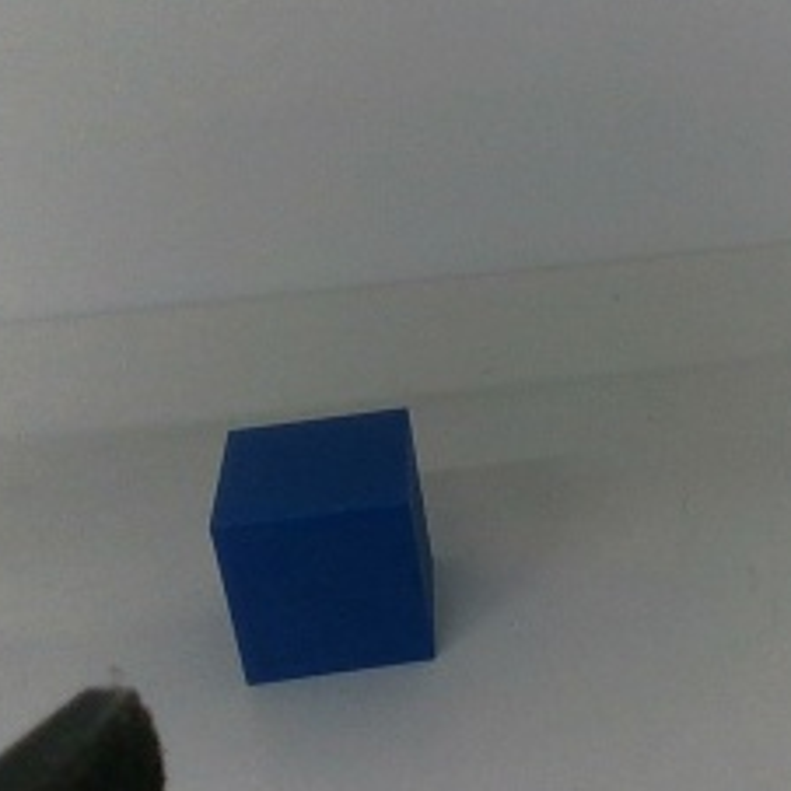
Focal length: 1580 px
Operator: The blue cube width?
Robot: 0.052 m
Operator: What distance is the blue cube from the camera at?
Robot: 0.396 m
